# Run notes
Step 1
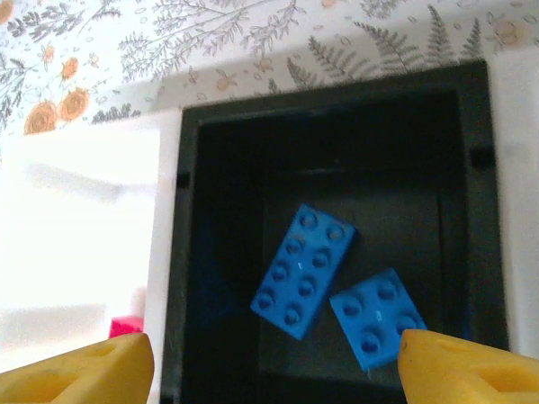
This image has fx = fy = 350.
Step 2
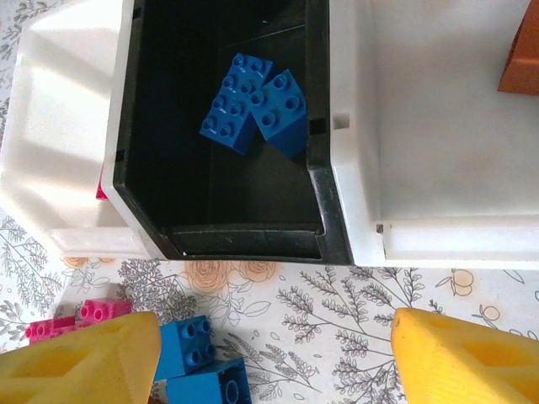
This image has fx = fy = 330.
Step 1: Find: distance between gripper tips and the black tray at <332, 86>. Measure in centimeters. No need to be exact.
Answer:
10 cm.
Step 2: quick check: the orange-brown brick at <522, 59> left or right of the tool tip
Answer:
Right.
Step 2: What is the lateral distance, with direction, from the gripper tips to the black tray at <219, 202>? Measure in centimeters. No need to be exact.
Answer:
4 cm left.
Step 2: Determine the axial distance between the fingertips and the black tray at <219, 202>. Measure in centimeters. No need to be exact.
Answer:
15 cm.
